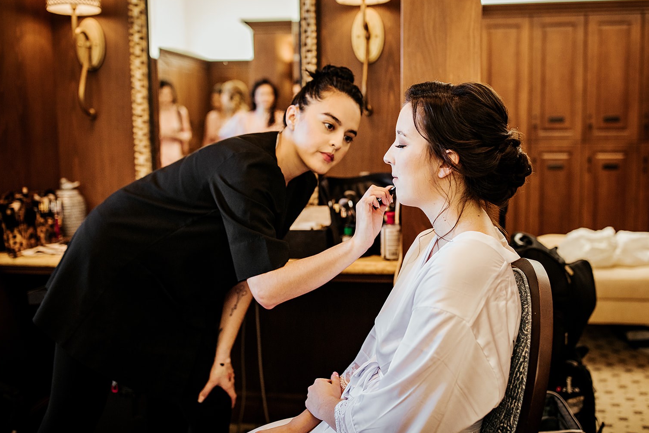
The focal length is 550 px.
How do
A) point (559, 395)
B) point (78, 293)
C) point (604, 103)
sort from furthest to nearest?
point (604, 103)
point (559, 395)
point (78, 293)

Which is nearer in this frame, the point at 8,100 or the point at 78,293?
the point at 78,293

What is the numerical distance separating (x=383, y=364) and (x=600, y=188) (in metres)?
4.44

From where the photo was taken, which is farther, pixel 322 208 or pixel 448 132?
pixel 322 208

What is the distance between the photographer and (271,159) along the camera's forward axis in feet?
4.59

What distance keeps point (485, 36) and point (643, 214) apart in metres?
2.10

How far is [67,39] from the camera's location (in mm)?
2603

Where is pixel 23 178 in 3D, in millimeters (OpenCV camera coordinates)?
(-1319, -164, 2409)

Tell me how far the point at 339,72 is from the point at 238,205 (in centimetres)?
48

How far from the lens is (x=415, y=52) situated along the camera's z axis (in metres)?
1.77

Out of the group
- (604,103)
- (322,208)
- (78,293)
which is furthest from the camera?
(604,103)

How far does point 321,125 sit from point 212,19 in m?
1.31

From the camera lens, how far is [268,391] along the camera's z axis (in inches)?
97.4

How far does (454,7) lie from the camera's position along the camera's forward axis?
175 centimetres

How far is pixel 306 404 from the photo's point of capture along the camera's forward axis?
4.06ft

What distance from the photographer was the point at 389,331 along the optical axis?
3.64 ft

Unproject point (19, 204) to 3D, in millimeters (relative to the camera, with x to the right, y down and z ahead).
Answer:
(-1272, -49, 2294)

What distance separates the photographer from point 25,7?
2405 mm

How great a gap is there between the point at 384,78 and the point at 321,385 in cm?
156

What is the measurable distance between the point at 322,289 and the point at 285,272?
1.02 meters

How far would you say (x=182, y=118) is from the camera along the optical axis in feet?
8.57

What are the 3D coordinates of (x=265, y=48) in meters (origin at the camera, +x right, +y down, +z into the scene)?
(-0.27, -0.76, 2.51)

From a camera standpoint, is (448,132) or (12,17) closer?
(448,132)
